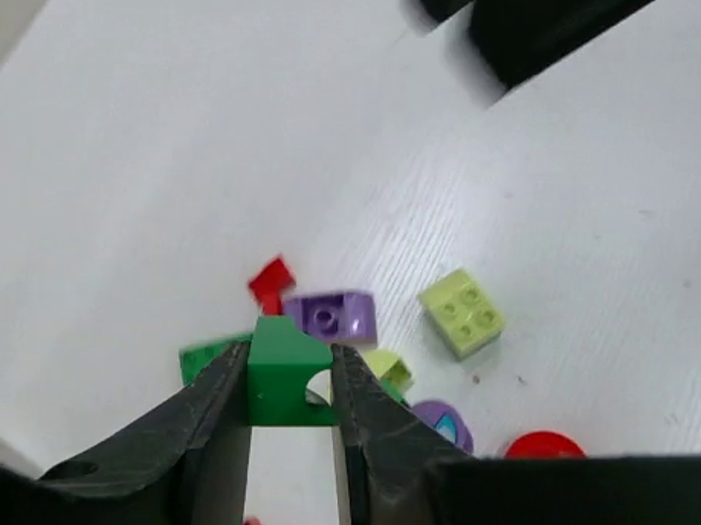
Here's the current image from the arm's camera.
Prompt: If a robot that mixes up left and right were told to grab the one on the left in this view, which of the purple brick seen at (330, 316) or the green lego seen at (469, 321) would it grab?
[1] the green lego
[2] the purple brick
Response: 1

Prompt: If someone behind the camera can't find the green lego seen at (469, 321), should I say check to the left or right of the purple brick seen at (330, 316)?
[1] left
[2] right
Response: 2

